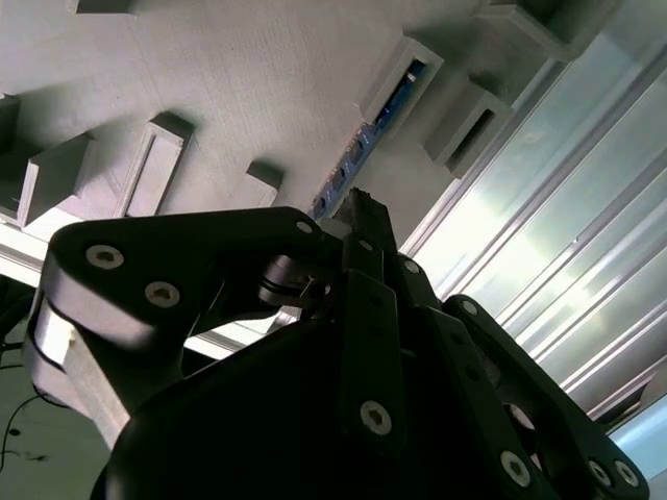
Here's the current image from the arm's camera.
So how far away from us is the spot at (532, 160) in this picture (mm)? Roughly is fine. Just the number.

204

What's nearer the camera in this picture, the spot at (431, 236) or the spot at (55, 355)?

spot at (55, 355)

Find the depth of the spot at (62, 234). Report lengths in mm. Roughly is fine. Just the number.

76

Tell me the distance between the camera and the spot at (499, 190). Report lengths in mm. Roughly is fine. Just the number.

212

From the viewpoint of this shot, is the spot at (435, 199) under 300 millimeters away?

yes

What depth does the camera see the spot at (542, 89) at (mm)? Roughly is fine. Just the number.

187

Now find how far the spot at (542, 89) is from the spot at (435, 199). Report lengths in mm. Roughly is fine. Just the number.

69

